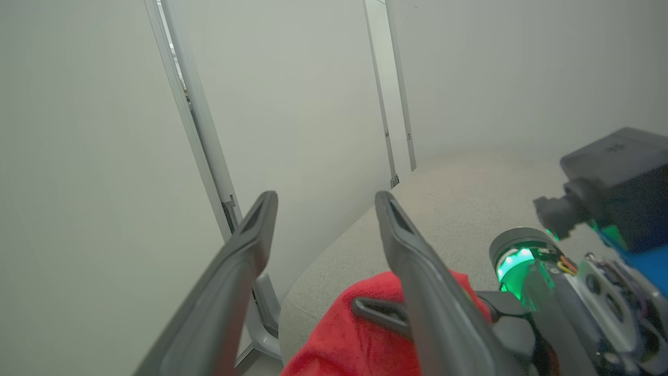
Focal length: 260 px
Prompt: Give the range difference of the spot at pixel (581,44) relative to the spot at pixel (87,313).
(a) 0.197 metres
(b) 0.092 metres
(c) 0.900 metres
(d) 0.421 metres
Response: (d)

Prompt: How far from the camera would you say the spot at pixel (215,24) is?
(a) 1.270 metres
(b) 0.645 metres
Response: (b)

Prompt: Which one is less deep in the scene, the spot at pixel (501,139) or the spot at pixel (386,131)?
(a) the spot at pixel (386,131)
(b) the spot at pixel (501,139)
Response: (b)

